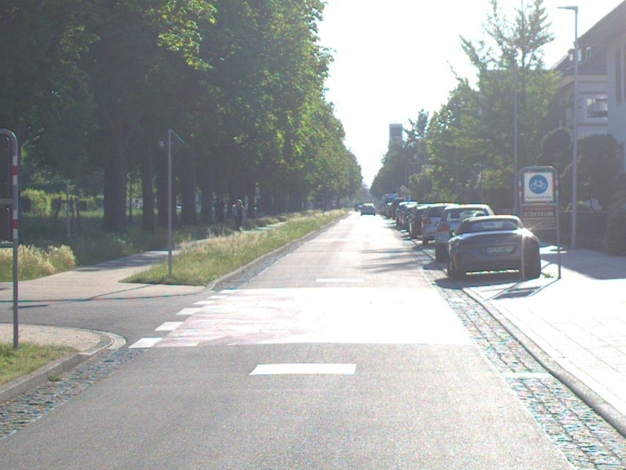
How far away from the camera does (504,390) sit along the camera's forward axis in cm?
1709

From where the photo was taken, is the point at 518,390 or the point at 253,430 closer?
the point at 253,430

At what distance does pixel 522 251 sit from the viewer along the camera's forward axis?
4167cm

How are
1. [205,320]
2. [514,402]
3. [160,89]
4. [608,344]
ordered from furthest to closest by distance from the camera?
[160,89], [205,320], [608,344], [514,402]

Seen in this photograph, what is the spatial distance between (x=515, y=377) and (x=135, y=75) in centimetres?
4906

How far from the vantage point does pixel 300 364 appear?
771 inches

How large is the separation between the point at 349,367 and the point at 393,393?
2.67m

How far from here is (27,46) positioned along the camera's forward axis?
49858mm

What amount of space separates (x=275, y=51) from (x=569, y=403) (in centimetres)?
5339

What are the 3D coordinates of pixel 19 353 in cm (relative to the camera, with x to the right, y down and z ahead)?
(-293, 117, 2026)

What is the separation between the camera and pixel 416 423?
46.9 feet

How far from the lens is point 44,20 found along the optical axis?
163ft

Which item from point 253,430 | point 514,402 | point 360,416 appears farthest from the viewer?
point 514,402

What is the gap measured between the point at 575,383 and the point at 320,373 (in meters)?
2.35

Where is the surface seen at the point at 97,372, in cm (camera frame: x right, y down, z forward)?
(-208, 132, 1960)

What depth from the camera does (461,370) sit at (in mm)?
18996

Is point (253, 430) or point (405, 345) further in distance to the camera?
point (405, 345)

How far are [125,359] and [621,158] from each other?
148 ft

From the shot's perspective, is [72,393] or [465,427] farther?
[72,393]

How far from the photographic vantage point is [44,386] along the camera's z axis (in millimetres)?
17971

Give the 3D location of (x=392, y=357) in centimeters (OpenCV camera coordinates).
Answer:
(80, 124, 2049)

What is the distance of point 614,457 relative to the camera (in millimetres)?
12519

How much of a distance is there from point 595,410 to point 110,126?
55.9 metres
